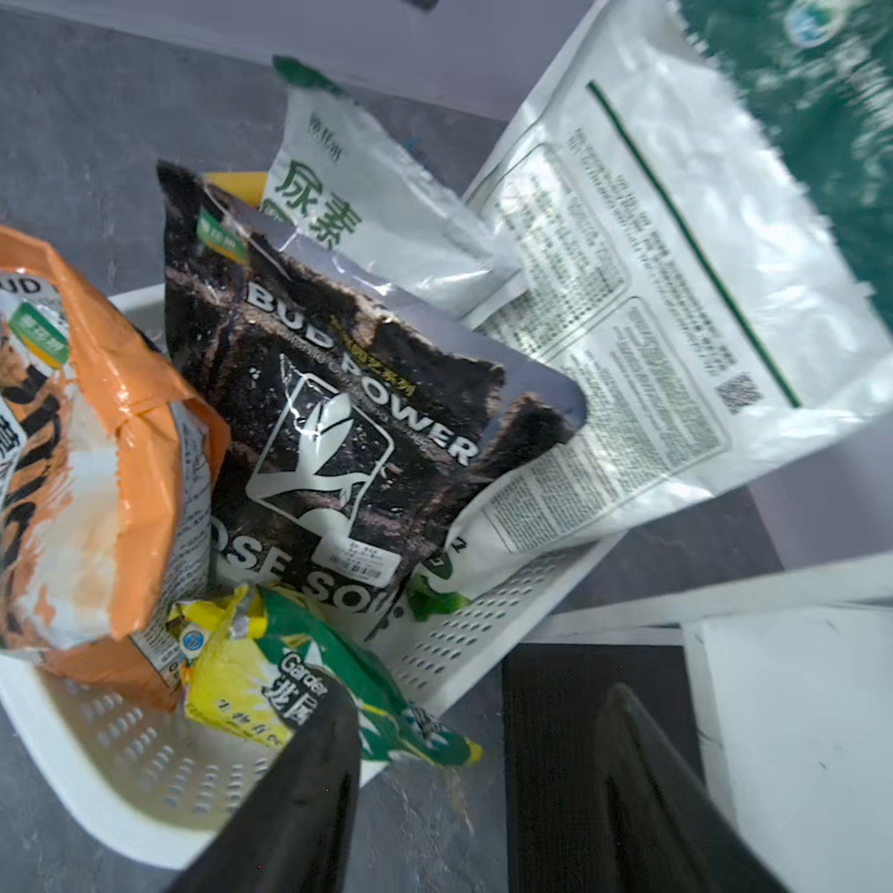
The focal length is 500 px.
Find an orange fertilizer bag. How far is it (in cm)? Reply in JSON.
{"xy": [106, 444], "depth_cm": 15.6}
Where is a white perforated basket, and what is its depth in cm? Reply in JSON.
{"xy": [150, 776], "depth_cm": 20.6}
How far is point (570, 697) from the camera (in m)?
0.359
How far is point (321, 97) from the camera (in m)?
0.200
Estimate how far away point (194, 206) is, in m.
0.178
